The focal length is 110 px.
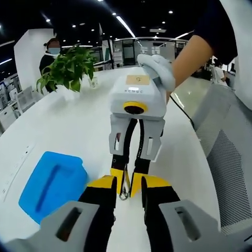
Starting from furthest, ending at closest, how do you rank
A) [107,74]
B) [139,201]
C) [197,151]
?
[107,74]
[197,151]
[139,201]

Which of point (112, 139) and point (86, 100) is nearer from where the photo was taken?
point (112, 139)

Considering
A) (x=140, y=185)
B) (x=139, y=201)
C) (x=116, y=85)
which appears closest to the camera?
(x=116, y=85)

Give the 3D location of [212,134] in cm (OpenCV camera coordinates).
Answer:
(27.2, 2.7, 27.2)

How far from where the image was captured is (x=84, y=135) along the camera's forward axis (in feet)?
1.12

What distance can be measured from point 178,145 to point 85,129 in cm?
29.7

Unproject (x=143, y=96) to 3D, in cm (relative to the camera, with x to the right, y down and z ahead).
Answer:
(1.7, -2.9, 10.7)

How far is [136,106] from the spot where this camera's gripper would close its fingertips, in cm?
7.9

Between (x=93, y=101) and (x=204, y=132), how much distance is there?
531 mm

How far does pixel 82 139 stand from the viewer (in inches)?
12.84

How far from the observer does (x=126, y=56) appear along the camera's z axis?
5061 millimetres

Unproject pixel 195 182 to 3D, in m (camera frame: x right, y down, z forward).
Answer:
(0.145, 0.118, 0.178)

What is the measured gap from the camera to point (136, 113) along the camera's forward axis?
129 mm

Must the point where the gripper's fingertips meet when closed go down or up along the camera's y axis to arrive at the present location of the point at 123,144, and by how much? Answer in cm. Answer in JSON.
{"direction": "up", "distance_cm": 3.1}

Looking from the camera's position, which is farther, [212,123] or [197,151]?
[212,123]

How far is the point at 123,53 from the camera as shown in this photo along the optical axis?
196.81 inches

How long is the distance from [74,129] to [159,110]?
0.34 meters

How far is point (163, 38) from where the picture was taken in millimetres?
4127

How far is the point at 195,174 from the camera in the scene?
0.627 ft

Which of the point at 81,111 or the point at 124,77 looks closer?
the point at 124,77

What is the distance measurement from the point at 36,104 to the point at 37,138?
0.66 metres

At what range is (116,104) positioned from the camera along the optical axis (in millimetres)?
122

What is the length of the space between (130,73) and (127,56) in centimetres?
615.7

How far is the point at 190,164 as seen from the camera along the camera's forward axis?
0.22 m

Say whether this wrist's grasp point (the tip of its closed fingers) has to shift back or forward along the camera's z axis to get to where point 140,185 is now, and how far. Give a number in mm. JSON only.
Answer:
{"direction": "forward", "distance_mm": 30}

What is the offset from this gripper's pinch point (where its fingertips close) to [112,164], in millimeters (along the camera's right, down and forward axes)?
(-26, 0, 43)

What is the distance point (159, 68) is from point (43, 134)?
47.4 cm
